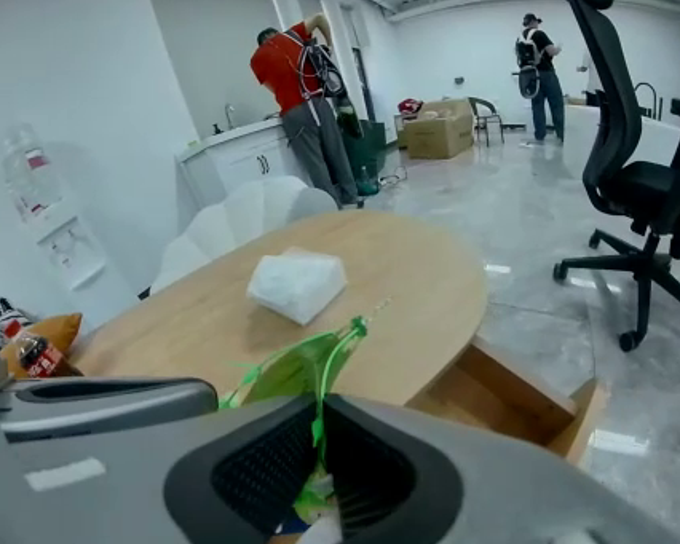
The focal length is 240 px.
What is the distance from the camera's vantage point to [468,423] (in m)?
0.242

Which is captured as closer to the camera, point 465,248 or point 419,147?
point 465,248

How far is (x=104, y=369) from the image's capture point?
0.279m

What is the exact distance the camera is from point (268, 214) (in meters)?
1.104

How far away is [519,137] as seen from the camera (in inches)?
115.69

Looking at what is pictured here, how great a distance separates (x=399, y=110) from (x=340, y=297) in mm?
3936

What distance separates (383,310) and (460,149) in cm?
312.8

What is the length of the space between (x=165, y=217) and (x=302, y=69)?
1.347m

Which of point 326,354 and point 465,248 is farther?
point 465,248

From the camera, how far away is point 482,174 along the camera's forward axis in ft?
6.221

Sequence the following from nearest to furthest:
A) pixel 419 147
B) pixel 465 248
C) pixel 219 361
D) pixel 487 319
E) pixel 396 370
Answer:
pixel 396 370
pixel 219 361
pixel 465 248
pixel 487 319
pixel 419 147

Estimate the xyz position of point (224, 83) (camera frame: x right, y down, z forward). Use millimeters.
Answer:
(-921, -1559, 1551)

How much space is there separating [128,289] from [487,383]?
1.542 m

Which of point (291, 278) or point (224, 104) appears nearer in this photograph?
point (291, 278)

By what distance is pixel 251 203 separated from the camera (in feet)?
3.707

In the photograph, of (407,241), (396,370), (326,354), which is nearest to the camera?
(326,354)

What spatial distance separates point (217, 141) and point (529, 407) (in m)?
1.594

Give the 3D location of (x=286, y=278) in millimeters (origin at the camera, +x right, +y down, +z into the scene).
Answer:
(-60, 7, 267)

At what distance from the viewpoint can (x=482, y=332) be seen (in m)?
0.718

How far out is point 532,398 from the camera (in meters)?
0.208

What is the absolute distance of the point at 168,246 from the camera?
102.7cm

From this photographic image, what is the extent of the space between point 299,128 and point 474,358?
5.580ft

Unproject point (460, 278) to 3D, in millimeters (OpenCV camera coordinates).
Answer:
(154, 8, 293)
